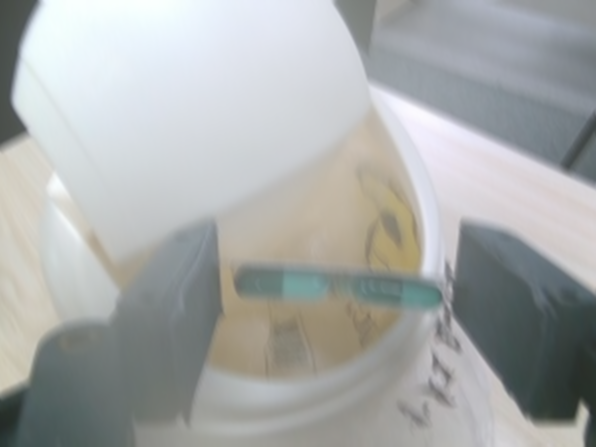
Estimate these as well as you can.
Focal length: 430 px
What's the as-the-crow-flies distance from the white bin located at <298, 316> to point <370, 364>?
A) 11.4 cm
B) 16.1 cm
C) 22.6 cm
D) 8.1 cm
B)

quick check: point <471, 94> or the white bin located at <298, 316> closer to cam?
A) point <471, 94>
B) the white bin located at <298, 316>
B)

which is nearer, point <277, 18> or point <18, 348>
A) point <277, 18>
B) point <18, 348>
A)

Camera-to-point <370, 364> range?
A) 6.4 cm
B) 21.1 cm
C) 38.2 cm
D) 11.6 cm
D)

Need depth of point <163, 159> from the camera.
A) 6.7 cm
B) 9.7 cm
B)

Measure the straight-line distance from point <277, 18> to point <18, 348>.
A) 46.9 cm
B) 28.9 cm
B)

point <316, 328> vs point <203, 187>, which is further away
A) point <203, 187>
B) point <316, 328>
B)

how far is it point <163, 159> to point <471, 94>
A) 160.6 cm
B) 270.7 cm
A)

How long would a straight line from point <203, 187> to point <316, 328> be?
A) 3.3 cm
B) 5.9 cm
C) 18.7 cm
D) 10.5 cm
C)

